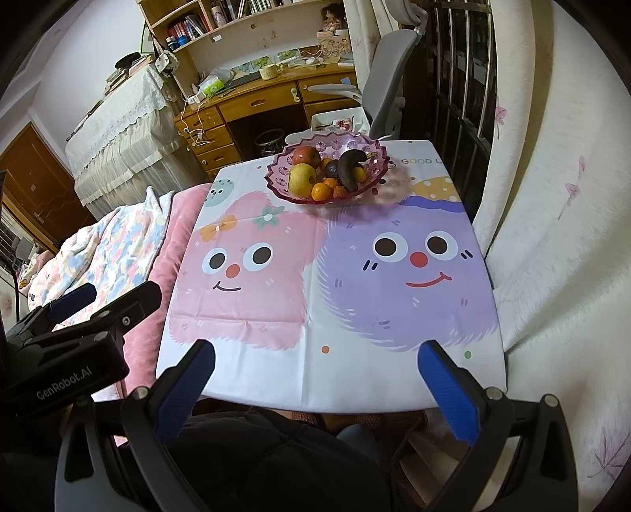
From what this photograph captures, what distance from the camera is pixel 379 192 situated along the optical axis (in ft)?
1.68

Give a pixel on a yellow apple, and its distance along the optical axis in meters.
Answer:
[302,179], 0.464 meters

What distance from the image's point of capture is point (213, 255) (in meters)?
0.53

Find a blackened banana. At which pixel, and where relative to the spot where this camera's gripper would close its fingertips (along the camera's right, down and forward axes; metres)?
(349, 166), offset (0.067, -0.257, 0.339)

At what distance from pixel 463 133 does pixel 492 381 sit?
0.68 meters

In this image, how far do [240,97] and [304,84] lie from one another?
376 millimetres

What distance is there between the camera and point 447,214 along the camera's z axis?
44.5 centimetres

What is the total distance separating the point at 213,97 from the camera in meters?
1.12

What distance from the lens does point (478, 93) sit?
39.6cm

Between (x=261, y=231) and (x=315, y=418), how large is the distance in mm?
756

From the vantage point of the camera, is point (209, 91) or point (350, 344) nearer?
point (350, 344)

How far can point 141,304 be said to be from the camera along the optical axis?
111 mm

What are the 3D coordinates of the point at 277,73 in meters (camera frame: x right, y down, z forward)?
(-0.225, -1.124, 1.012)

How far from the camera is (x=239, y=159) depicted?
147.1cm

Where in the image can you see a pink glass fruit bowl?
[276, 175]

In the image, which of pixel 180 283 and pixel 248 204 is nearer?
pixel 180 283

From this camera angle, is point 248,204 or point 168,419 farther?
point 248,204

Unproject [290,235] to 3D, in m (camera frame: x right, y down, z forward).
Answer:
(-0.054, -0.076, 0.502)

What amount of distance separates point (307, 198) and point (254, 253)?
16.1 cm

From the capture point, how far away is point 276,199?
1.866 feet
